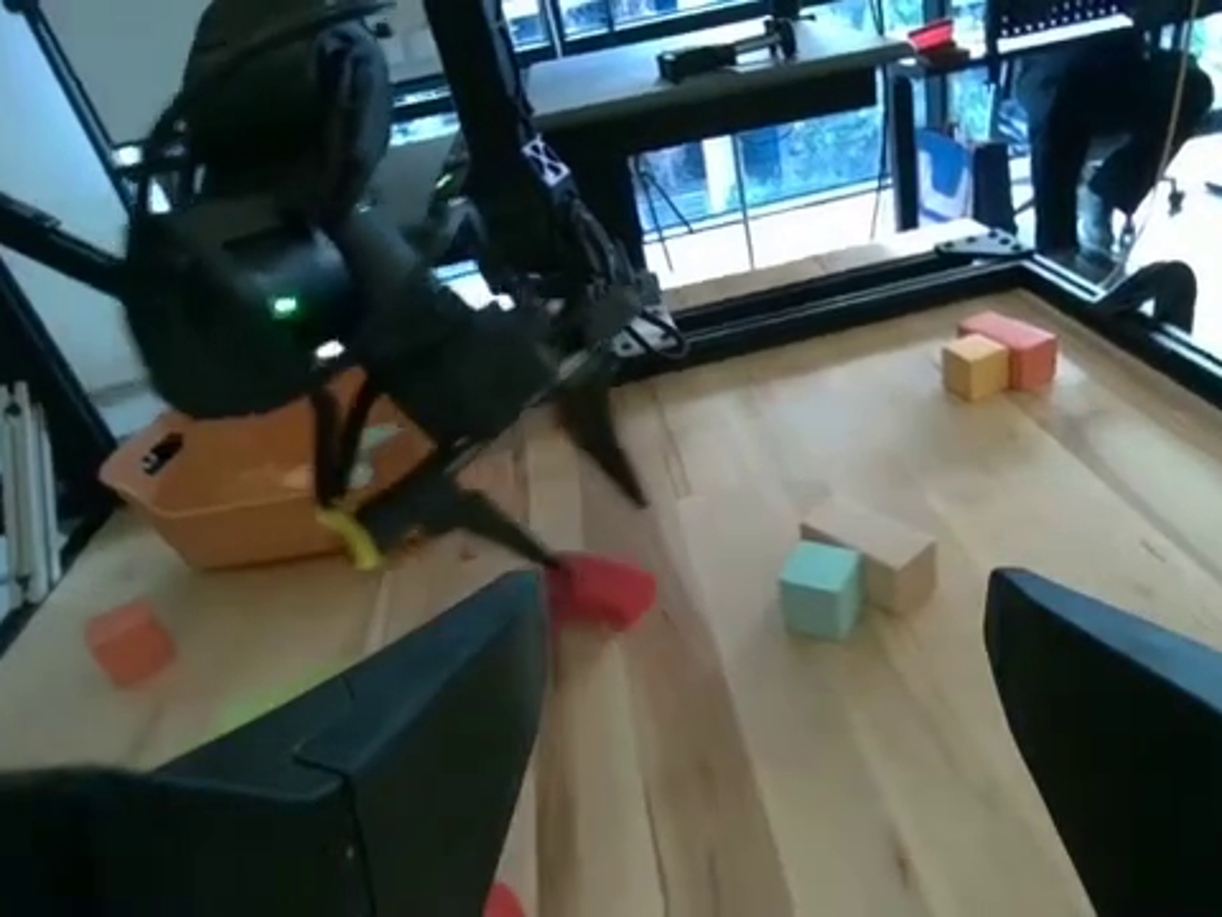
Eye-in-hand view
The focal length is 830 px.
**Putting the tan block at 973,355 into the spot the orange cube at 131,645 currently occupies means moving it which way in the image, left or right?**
Left.

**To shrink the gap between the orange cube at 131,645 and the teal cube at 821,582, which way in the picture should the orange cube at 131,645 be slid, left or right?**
Right.

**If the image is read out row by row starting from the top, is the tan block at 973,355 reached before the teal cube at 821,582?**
Yes.

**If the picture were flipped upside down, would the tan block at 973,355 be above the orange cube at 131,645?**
No.

